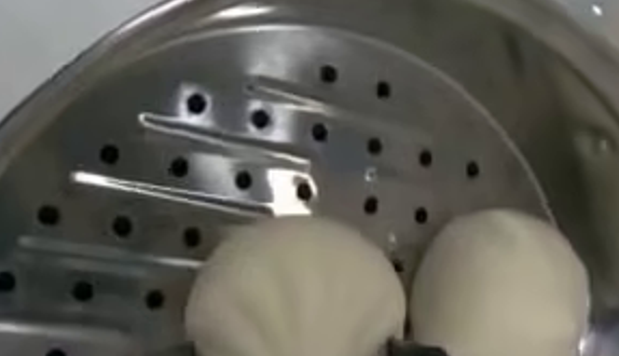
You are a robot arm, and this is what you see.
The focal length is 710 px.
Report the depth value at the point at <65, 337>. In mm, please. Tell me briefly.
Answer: Around 225 mm.
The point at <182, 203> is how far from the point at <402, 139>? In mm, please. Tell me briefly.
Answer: ~95 mm
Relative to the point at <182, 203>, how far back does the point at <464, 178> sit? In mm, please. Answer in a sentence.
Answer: I'd say 59 mm.
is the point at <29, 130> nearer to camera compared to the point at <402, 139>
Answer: yep
